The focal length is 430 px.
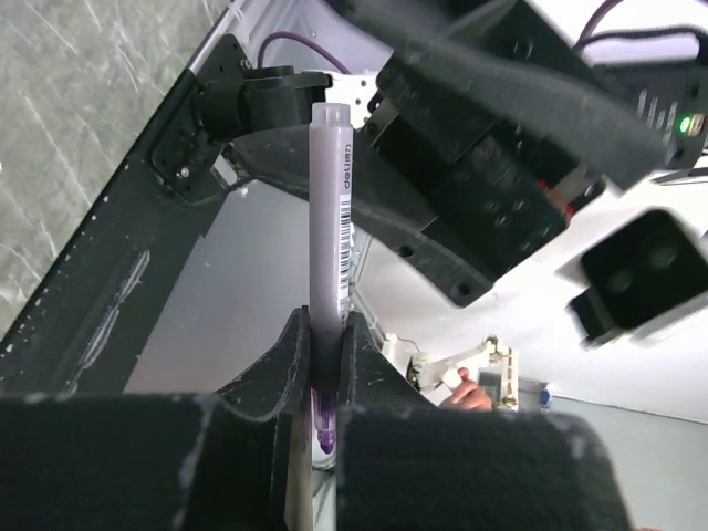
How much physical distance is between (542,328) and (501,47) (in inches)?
60.79

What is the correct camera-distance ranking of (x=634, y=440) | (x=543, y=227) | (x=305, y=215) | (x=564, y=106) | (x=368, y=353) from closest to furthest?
1. (x=368, y=353)
2. (x=564, y=106)
3. (x=543, y=227)
4. (x=305, y=215)
5. (x=634, y=440)

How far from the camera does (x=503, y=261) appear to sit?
0.189 m

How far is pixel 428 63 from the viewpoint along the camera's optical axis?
0.112m

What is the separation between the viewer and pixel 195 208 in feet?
1.586

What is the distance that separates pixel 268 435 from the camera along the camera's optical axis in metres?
0.049

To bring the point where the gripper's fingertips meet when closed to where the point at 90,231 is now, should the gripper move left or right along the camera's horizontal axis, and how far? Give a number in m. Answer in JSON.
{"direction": "left", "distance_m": 0.223}

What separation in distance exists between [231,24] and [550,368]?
173.5 cm

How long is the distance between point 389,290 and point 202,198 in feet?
3.657

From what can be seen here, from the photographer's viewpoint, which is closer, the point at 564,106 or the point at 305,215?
the point at 564,106

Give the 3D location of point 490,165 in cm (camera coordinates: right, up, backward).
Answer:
(5.6, 4.2, -17.6)

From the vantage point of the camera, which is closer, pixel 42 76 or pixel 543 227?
pixel 543 227

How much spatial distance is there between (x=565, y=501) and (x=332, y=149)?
0.300 ft

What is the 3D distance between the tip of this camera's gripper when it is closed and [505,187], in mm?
89

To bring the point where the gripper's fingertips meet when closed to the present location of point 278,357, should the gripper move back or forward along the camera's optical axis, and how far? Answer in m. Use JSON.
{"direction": "back", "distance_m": 0.049}

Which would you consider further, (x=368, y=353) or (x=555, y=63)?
(x=555, y=63)

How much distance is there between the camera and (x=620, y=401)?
1.869 metres

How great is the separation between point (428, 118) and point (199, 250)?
38.2 centimetres

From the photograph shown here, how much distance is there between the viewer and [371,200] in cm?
16.1

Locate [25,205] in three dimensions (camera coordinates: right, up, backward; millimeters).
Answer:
(-250, 48, -327)

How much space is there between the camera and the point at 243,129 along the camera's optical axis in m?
0.448

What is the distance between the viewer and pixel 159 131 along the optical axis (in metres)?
0.429

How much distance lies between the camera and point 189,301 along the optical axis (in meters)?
0.489

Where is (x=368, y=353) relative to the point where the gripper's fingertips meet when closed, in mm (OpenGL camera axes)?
(10, -3, 46)

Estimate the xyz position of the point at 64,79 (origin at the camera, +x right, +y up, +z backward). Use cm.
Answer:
(-23.2, 15.3, -34.5)

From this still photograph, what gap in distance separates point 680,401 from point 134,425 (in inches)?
87.48

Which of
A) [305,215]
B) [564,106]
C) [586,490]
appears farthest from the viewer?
[305,215]
